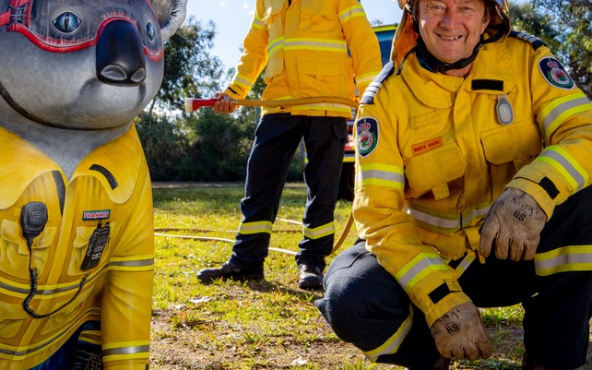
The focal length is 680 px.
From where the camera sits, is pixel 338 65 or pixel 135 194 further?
pixel 338 65

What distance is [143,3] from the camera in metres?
2.34

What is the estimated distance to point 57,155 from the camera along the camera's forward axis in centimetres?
219

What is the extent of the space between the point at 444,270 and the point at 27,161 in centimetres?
147

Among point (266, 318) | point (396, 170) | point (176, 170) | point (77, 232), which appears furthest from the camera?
point (176, 170)

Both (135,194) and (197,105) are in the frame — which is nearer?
(135,194)

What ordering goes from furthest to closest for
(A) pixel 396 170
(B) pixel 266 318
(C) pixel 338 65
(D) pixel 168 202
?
(D) pixel 168 202, (C) pixel 338 65, (B) pixel 266 318, (A) pixel 396 170

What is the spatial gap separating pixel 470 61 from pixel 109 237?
156 cm

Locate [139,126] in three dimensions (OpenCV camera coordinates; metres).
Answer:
(-5.35, -2.00, 22.80)

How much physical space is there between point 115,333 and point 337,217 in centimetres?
703

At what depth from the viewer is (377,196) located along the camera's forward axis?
2609mm

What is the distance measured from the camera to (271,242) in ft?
24.7

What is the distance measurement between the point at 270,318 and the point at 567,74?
7.51 feet

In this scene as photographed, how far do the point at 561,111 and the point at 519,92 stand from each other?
0.18 meters

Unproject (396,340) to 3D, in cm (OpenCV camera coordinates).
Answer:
(37, 58, 260)

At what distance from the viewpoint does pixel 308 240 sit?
5.27 meters

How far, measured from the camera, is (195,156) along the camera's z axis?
871 inches

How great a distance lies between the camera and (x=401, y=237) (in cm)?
255

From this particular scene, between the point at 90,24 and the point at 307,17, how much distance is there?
124 inches

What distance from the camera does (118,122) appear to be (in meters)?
2.24

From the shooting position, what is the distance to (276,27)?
524 cm

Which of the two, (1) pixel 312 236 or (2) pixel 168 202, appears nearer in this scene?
(1) pixel 312 236

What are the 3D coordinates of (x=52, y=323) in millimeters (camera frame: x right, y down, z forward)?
(-878, 495, 2433)
